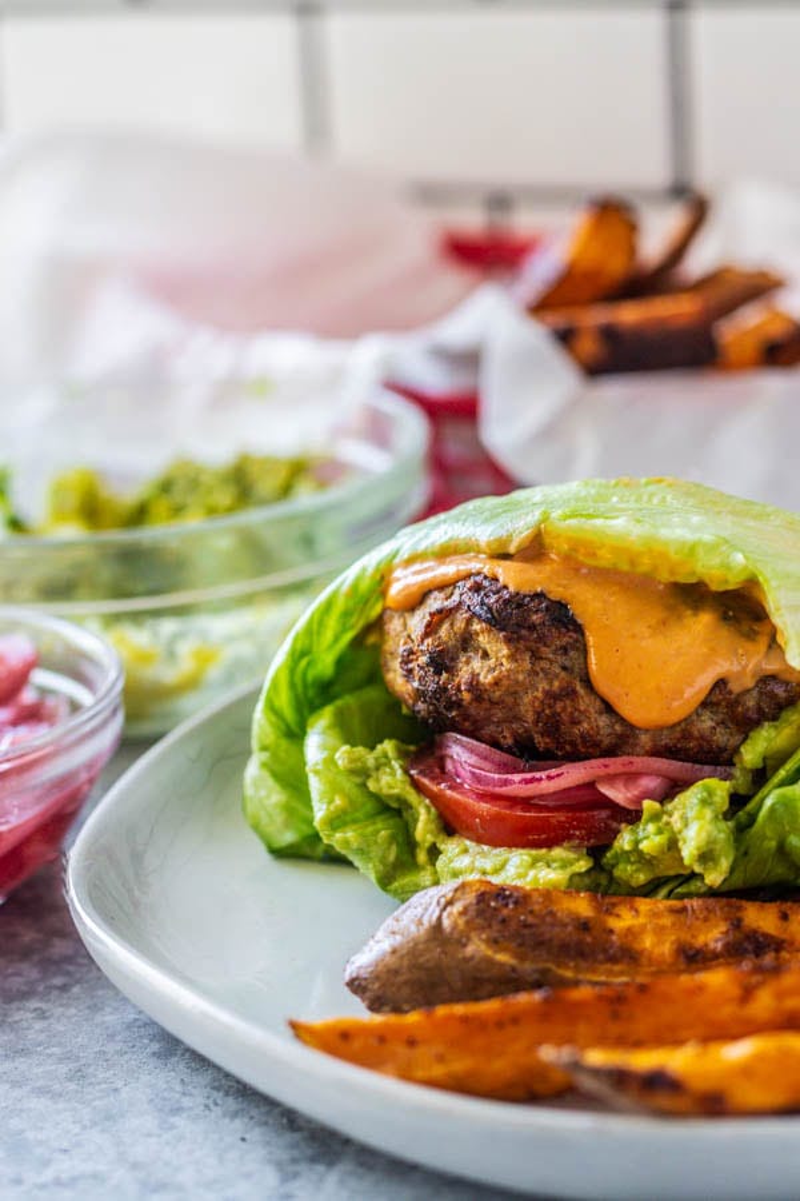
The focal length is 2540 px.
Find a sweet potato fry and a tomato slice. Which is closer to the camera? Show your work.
Sweet potato fry: at (656, 323), depth ≈ 76.1 cm
Tomato slice: at (515, 813), depth ≈ 52.6 cm
Comparison: 52.6 < 76.1
Closer to the camera: tomato slice
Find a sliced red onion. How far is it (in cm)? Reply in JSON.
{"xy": [556, 774], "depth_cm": 52.1}
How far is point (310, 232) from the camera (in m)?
1.05
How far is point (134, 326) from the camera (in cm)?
97.1
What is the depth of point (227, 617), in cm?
67.2
